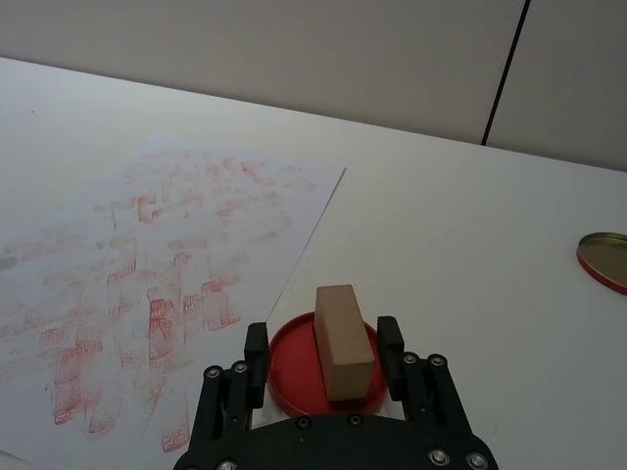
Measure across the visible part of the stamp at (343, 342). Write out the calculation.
Actual span ≈ 5.3 cm
Endpoints: (333, 285), (354, 398)
Span in the image = sqrt((354 - 333)^2 + (398 - 285)^2) = 115 px
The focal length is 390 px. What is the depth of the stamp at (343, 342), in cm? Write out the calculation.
Depth = focal length * actual span / span in the image = 390 * 5.3 / 115 = 18.0 cm
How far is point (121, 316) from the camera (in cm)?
22.0
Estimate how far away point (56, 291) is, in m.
0.234
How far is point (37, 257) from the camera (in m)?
0.258
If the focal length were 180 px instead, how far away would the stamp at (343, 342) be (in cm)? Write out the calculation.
Depth = focal length * actual span / span in the image = 180 * 5.3 / 115 = 8.3 cm
